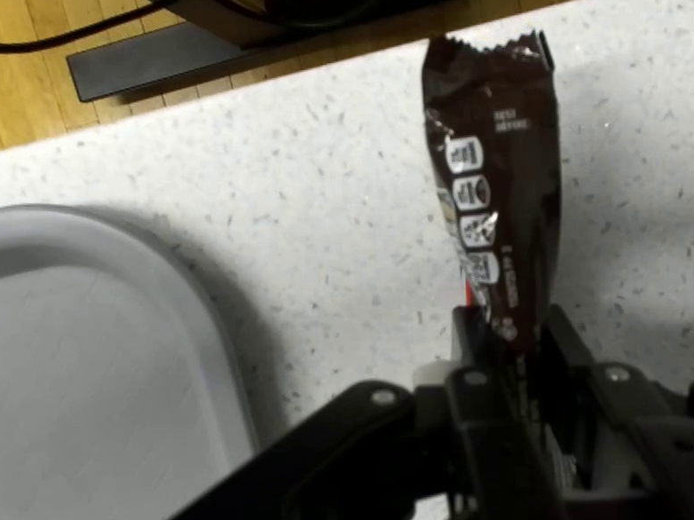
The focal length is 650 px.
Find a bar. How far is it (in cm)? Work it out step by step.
Location: (497, 153)
Endpoints: (486, 48), (505, 343)
Span in the image = √((505 − 486)² + (343 − 48)²) = 296 px
True span ≈ 6.3 cm
Depth = focal length × true span ÷ span in the image = 650 × 6.3 ÷ 296 = 13.8 cm
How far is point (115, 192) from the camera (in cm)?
19.9
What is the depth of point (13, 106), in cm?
108.7
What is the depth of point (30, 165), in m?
0.200
